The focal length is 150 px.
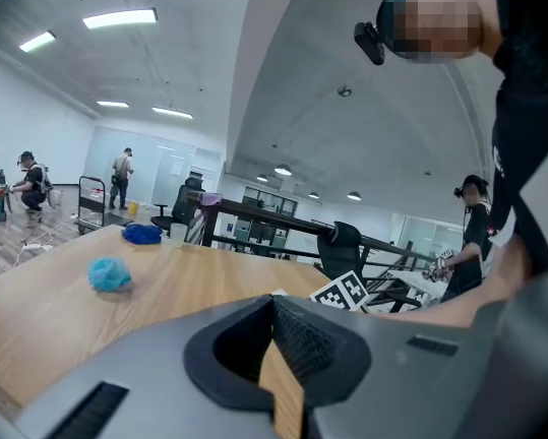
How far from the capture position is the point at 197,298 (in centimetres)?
37.4

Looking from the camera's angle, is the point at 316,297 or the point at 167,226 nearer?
the point at 316,297

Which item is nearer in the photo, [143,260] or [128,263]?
[128,263]

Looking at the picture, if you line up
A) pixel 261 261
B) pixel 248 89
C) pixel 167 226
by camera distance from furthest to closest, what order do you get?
1. pixel 167 226
2. pixel 248 89
3. pixel 261 261

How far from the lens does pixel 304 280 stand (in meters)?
0.712

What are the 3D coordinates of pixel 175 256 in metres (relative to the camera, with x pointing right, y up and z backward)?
(-0.405, -0.154, -0.554)

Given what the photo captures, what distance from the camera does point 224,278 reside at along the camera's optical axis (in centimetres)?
52.5

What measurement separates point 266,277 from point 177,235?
461mm

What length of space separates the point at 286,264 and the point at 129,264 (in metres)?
0.739

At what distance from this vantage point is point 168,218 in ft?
6.893

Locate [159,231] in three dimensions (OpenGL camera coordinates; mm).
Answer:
(-544, -56, -620)

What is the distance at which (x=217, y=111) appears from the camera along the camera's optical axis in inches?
158.98

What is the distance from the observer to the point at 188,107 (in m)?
3.905

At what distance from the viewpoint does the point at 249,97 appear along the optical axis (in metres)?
1.450

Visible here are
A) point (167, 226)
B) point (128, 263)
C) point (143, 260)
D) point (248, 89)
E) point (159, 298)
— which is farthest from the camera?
point (167, 226)

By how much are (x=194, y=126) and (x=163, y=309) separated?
6156 millimetres

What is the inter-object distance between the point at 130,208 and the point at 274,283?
4190mm

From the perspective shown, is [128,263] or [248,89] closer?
[128,263]

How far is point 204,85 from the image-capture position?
9.953 feet

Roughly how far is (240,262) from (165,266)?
0.339 meters

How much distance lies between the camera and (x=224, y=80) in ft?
9.324

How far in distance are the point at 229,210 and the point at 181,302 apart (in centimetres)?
62.0

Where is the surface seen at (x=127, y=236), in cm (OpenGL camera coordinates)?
(-63.8, -7.4, -50.9)
